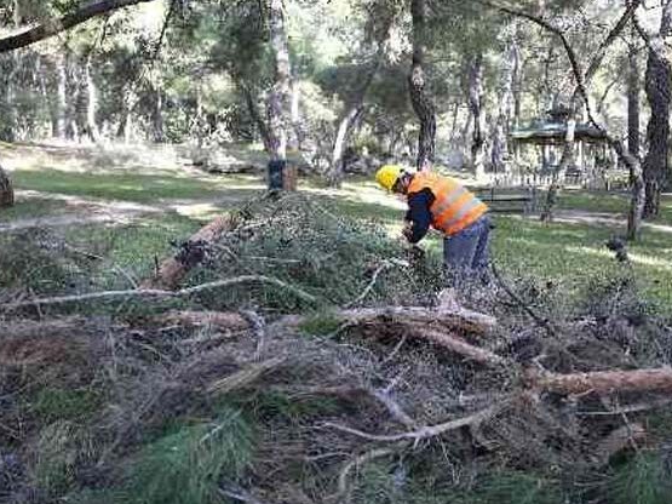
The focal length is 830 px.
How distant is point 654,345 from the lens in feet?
13.3

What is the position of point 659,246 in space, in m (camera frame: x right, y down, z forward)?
(5.28, -0.09, 13.55)

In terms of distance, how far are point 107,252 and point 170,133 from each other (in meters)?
50.3

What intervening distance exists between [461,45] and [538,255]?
837 cm

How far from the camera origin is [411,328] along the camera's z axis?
3.98 meters

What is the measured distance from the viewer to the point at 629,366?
3745 mm

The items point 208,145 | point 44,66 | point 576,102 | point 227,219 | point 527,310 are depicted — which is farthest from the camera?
point 44,66

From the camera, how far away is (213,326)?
394cm

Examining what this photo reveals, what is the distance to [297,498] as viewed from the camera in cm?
276

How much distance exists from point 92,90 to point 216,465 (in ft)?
137

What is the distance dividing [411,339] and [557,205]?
63.4 ft

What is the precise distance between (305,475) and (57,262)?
2.40 metres

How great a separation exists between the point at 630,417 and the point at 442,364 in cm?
88

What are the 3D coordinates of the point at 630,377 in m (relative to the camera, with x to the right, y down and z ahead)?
(1.19, 0.50, 3.34)

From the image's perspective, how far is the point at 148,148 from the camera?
1458 inches

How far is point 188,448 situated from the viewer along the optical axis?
103 inches

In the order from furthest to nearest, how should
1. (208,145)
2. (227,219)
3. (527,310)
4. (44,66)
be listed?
(44,66), (208,145), (227,219), (527,310)

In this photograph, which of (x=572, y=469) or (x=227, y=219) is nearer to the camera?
(x=572, y=469)

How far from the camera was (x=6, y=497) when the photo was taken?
2958 mm

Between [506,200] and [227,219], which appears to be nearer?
[227,219]

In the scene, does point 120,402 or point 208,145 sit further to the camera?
point 208,145

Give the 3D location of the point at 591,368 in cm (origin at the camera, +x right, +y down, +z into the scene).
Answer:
(116, 53, 376)

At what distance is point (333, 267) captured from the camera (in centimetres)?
489
